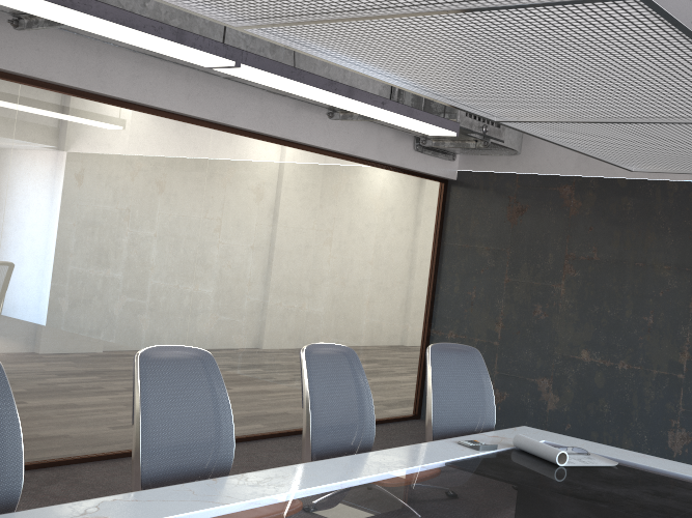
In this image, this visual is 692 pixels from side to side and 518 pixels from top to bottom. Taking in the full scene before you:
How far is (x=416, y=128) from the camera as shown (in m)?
5.89

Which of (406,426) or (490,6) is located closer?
(490,6)

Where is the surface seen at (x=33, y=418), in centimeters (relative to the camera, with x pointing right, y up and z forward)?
(-198, -101, 596)

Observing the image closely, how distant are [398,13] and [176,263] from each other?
4.50 meters

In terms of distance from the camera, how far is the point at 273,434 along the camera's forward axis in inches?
301

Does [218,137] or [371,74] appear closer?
[371,74]

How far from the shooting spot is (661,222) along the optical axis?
25.7 ft

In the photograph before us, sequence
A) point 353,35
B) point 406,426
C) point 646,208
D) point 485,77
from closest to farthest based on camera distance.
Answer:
1. point 353,35
2. point 485,77
3. point 646,208
4. point 406,426

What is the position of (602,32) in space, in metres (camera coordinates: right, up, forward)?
(0.71, 0.62, 2.49)

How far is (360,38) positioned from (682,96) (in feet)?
3.90

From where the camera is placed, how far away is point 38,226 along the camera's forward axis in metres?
5.85

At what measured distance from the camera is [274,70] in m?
4.66

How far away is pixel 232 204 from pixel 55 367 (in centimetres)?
183

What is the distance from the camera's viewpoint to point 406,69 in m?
3.35

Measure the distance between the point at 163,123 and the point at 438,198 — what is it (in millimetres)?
3517

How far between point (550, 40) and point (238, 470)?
459 centimetres

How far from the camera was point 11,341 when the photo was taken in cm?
579

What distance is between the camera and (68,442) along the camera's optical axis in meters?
6.18

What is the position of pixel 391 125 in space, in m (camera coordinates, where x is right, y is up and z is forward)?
(0.38, 1.10, 7.54)

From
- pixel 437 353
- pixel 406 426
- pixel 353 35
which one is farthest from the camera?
pixel 406 426

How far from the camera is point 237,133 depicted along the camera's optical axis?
700cm

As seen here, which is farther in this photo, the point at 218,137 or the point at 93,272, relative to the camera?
the point at 218,137

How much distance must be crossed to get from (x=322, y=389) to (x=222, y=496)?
3.90 ft
